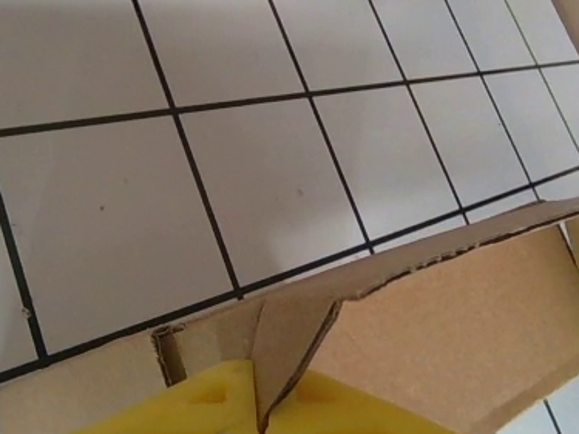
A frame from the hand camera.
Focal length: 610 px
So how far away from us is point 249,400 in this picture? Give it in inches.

The distance from the camera to point 249,400 is 3.1 inches.

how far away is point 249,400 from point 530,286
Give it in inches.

The distance of point 530,286 from point 249,400 is about 5.2 inches.

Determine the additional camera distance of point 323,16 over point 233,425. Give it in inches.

Point 323,16 sits deeper in the scene than point 233,425, by 13.5 inches.

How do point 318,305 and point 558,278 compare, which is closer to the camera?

Of point 558,278 and point 318,305, the one nearer the lens is point 318,305.

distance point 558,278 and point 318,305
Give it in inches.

The distance separating point 558,278 and point 318,305 is roughly 5.4 inches.

